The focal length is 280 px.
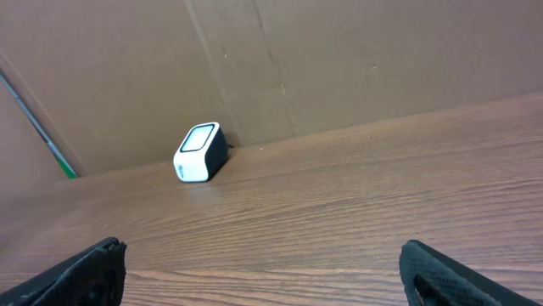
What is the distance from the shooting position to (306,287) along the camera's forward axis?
0.29 meters

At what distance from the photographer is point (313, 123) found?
2.073ft

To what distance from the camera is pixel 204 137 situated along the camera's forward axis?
2.003 feet

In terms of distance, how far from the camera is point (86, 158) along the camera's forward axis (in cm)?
95.4

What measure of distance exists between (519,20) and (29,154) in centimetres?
137.4

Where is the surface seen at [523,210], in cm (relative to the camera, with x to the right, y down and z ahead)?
(27.1, 6.2, 29.0)

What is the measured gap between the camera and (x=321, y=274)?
0.30 meters

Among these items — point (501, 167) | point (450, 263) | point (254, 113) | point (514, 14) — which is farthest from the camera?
point (254, 113)

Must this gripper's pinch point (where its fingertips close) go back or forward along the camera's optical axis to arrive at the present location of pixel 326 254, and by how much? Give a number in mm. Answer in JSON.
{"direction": "forward", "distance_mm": 225}

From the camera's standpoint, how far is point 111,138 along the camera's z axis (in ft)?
2.82

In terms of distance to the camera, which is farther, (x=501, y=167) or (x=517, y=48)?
(x=517, y=48)

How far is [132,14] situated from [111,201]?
1.445ft

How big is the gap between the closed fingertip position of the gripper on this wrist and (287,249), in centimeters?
26.7

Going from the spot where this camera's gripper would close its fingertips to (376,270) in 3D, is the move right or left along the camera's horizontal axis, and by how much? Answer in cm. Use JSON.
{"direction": "right", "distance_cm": 11.1}

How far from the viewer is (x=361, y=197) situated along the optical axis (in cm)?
38.9

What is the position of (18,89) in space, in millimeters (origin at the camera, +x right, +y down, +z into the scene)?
(-812, -201, 883)

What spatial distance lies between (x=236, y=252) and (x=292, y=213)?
0.10 meters

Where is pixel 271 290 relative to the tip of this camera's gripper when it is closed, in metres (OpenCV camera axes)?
(0.003, 0.117, 0.206)

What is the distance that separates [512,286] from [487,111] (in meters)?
0.37

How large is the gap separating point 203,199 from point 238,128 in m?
0.23

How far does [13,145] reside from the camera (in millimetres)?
924

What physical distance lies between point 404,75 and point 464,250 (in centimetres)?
36.8

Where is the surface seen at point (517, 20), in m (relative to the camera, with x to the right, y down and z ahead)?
(0.413, -0.217, 0.453)

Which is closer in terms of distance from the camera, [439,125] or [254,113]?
[439,125]

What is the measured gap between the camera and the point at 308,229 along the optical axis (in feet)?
1.20

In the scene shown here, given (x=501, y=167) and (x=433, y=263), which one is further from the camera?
(x=501, y=167)

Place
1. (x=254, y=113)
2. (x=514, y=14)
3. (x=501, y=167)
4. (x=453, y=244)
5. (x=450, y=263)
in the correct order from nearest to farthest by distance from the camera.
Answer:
(x=450, y=263) < (x=453, y=244) < (x=501, y=167) < (x=514, y=14) < (x=254, y=113)
